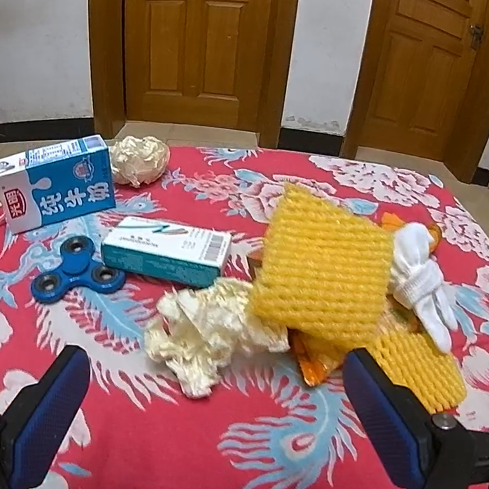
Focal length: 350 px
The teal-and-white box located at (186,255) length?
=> 0.090m
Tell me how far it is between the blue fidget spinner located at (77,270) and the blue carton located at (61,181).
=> 0.091m
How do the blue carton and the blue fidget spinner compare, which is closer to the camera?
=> The blue fidget spinner
